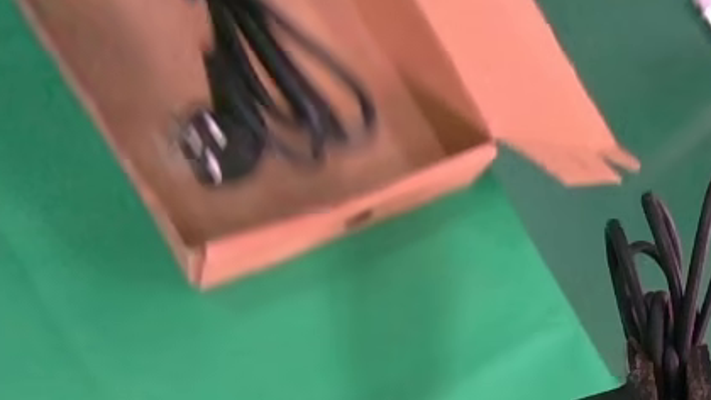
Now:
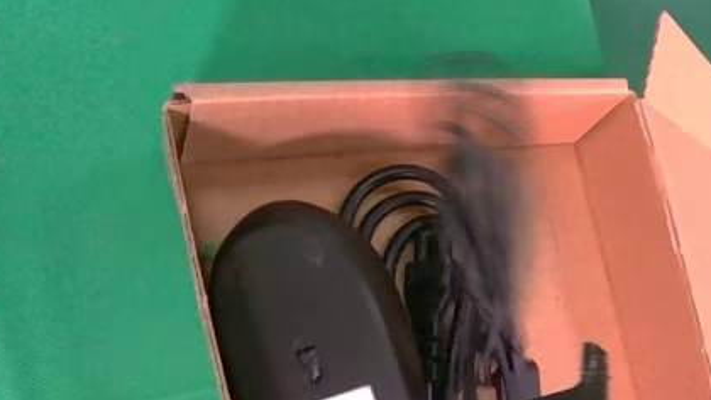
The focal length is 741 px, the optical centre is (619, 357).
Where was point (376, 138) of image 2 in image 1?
out of view
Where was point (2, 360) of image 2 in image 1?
out of view
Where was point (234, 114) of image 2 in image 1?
out of view
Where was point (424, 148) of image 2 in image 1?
out of view
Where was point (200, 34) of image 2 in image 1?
out of view
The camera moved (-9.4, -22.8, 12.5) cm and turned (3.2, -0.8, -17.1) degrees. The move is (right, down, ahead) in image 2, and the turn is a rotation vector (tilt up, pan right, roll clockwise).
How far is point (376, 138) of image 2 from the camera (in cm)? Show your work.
Match in image 1: out of view, so can't triangulate
Estimated depth ≈ 29.2 cm
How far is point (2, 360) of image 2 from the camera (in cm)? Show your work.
Match in image 1: out of view, so can't triangulate
Estimated depth ≈ 22.7 cm
